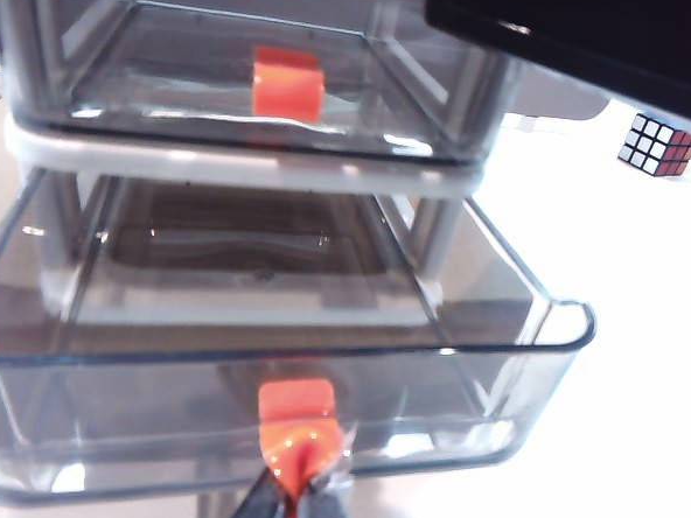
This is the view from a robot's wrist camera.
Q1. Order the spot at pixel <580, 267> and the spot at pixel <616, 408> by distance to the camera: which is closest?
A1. the spot at pixel <616, 408>

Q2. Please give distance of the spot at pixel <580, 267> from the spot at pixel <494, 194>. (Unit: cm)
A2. approximately 13.6 cm

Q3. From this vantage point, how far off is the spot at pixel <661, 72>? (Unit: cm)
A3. approximately 10.4 cm

